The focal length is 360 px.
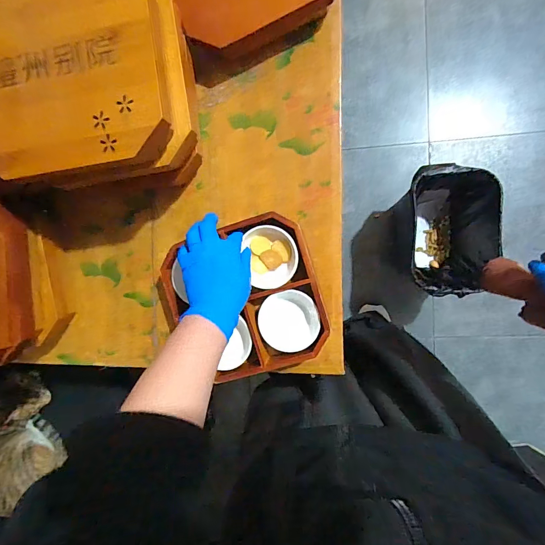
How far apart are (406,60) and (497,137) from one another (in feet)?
1.222

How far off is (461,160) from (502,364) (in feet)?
2.183

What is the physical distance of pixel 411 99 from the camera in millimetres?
1157

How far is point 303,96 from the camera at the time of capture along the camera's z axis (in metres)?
0.517

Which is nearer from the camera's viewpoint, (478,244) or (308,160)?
(308,160)

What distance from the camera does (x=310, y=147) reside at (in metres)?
0.523

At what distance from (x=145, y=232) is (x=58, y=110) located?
0.199m

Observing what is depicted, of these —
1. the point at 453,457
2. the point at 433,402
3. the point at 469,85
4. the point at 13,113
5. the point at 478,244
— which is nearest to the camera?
the point at 453,457

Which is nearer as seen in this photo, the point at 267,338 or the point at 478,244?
the point at 267,338

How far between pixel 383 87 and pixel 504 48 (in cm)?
36.1

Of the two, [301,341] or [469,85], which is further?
[469,85]

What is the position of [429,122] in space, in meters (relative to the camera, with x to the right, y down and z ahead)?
(0.492, -0.468, 1.134)

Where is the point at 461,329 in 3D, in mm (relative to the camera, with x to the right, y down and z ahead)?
(616, 186, 1181)

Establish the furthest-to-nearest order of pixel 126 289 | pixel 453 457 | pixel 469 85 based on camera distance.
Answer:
1. pixel 469 85
2. pixel 126 289
3. pixel 453 457

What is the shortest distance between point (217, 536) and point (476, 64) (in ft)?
4.493

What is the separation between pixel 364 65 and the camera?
120.4 centimetres

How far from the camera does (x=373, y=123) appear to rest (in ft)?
3.956

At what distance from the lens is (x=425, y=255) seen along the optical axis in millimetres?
1062

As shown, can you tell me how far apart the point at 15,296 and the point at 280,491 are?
419 millimetres

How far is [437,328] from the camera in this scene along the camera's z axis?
3.948ft

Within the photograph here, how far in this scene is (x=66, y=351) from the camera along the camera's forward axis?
0.606 meters

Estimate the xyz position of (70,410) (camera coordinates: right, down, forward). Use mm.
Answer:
(-491, 335, 876)

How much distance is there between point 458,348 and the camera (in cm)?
122.2
